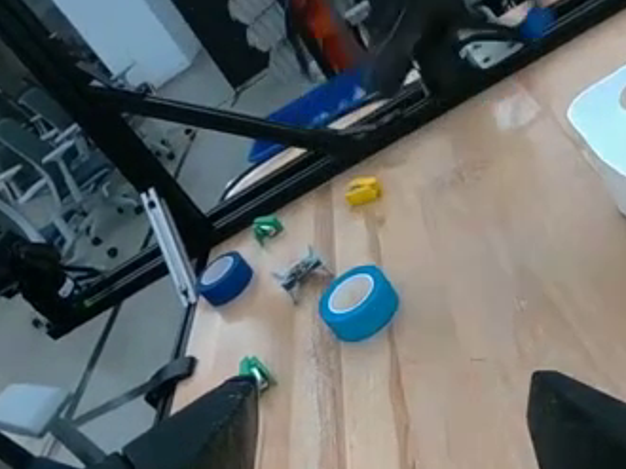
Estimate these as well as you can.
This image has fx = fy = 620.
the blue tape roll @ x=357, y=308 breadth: 2 in
